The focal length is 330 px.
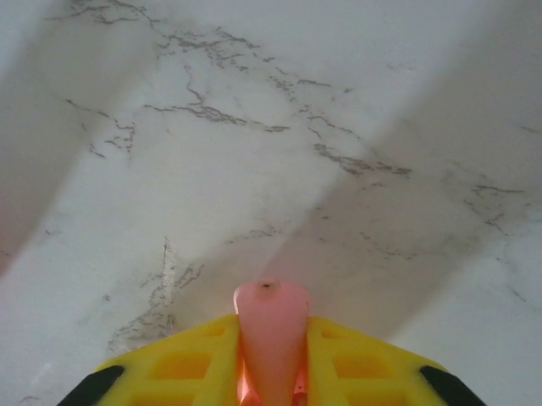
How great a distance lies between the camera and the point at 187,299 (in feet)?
0.354

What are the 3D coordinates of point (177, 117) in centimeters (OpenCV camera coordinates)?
(-3.0, -2.9, 10.7)

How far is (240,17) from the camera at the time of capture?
0.341 ft

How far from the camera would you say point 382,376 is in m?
0.069

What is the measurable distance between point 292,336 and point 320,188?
4.4 cm

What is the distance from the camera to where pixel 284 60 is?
10.3 centimetres

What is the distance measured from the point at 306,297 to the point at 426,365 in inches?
1.49

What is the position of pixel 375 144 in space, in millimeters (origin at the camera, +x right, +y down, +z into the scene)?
(32, -19, 100)

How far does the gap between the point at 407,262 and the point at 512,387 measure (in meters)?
0.047

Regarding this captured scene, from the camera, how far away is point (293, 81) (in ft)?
0.337

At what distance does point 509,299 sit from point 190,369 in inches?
3.60

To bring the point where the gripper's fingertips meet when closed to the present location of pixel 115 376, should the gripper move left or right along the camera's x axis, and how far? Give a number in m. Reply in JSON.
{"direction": "left", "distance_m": 0.029}

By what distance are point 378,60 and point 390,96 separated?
0.038 feet

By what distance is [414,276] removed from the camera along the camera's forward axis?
0.100 m

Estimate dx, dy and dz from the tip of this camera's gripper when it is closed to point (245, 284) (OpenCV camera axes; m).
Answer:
(-0.008, -0.012, 0.009)

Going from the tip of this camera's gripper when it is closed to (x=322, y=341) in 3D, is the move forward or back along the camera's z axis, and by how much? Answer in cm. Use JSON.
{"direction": "back", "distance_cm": 1.8}

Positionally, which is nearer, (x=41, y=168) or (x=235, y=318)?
(x=235, y=318)

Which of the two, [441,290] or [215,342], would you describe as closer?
[215,342]

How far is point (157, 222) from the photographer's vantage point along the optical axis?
0.109m

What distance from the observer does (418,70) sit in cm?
9.9

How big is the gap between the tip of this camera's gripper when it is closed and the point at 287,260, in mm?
23

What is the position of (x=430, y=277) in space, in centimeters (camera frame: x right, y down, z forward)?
(4.8, 2.2, 9.9)

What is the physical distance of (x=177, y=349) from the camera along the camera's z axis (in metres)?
0.071

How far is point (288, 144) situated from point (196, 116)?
3.1cm

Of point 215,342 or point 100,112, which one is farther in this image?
point 100,112
